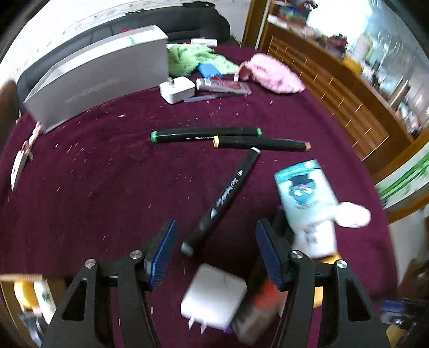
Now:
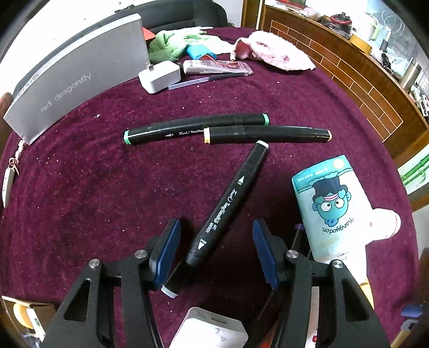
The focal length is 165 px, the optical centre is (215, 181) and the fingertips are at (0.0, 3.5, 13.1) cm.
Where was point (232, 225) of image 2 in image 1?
[232, 204]
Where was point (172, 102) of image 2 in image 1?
[187, 113]
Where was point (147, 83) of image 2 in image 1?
[166, 95]
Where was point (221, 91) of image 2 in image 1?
[225, 108]
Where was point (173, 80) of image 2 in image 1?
[188, 95]
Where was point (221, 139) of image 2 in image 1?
[226, 145]
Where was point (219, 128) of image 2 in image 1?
[225, 136]
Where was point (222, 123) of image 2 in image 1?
[228, 133]
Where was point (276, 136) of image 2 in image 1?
[266, 145]
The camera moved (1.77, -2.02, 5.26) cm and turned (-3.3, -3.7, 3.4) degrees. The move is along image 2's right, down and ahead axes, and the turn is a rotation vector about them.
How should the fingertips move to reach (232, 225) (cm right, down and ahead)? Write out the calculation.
Same point in image 1: (232, 204)
Lens distortion: small
Without the rotation = (232, 204) rotated by (3.3, 3.7, -3.4) degrees = (244, 193)
Parallax in y = 193 - 225 = -32 px
Pixels from centre = 193 - 181 = 12 px
Depth = (focal length × move down - pixels from centre × move ahead) / parallax = (165 × (-2.02) - 12 × 5.26) / (-32) = (-333.3 - 63.12) / (-32) = -396.42 / (-32) = 12.4 cm
Right of the camera ≈ 1.4 cm
Down from the camera ≈ 3.5 cm
Offset = (right, down, depth) - fingertips = (1.4, 3.5, 12.4) - (0.0, 3.5, 13.1) = (1.4, 0.0, -0.7) cm
Would closing now pinch that exact spot? yes
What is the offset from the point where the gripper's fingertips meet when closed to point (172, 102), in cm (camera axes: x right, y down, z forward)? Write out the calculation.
Same point in image 1: (187, 113)
Lens distortion: too large to triangulate
Estimated depth ≈ 17.5 cm
Right of the camera ≈ -5.2 cm
Down from the camera ≈ -9.3 cm
Offset = (right, down, depth) - fingertips = (-5.2, -9.3, 17.5) - (0.0, 3.5, 13.1) = (-5.2, -12.8, 4.4) cm
Would closing now pinch that exact spot? no
